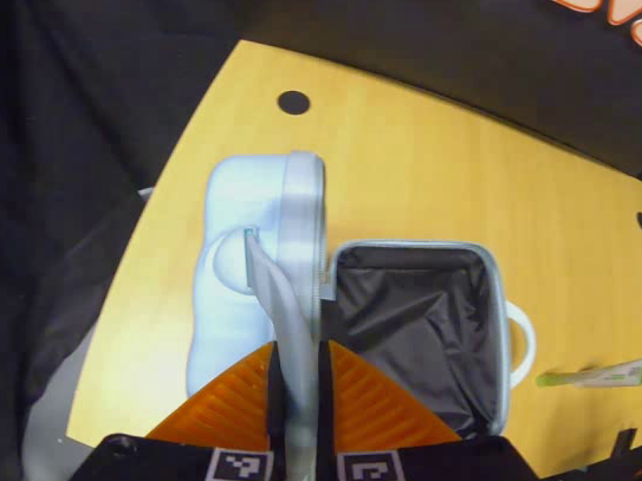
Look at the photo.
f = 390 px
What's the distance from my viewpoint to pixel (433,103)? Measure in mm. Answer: Around 327 mm
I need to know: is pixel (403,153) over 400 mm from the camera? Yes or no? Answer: No
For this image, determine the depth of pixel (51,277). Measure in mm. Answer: Around 526 mm
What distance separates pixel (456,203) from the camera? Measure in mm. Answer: Around 295 mm
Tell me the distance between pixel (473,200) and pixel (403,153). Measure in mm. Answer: Around 75 mm
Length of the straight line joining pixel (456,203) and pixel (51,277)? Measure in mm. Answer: Around 625 mm
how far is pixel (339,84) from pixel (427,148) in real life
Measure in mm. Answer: Around 100 mm
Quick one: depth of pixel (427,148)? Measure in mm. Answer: Around 306 mm
